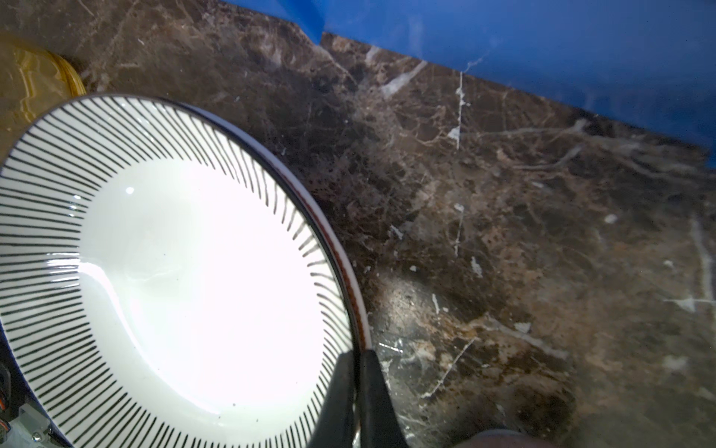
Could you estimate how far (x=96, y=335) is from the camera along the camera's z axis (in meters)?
0.152

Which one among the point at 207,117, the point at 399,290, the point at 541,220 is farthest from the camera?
the point at 399,290

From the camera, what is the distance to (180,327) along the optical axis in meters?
0.150

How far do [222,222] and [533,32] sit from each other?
0.502 feet

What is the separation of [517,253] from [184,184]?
0.162 meters

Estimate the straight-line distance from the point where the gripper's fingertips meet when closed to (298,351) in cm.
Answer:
4.8

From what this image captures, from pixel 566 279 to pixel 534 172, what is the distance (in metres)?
0.049

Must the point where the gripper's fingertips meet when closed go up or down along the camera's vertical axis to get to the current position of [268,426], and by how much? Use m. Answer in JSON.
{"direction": "down", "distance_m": 0.057}

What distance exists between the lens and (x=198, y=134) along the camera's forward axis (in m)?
0.101

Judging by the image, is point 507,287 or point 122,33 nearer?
point 507,287

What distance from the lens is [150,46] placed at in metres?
0.141

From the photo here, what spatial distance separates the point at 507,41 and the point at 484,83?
0.59 inches

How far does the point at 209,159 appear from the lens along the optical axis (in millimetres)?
111

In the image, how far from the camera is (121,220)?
137 mm

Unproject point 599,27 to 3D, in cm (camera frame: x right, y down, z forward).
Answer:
(8.7, -6.6, 9.1)

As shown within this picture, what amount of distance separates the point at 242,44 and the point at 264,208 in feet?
0.271

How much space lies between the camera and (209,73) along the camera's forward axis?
0.447 feet

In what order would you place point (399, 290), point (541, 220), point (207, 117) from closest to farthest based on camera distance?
point (207, 117) → point (541, 220) → point (399, 290)

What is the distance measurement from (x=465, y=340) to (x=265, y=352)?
0.108m

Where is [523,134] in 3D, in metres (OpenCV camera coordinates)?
(0.071, -0.035, 0.108)

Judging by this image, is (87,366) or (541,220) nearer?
(541,220)

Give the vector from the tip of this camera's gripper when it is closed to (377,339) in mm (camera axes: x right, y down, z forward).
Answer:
(12, 12, 48)

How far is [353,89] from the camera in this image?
0.120 meters

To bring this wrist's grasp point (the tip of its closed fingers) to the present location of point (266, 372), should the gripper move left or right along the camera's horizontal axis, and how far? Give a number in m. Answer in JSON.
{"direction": "left", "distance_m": 0.050}

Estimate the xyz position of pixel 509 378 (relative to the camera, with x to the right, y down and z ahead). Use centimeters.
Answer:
(7.8, 7.6, 12.9)

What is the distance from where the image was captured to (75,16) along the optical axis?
14.9 centimetres
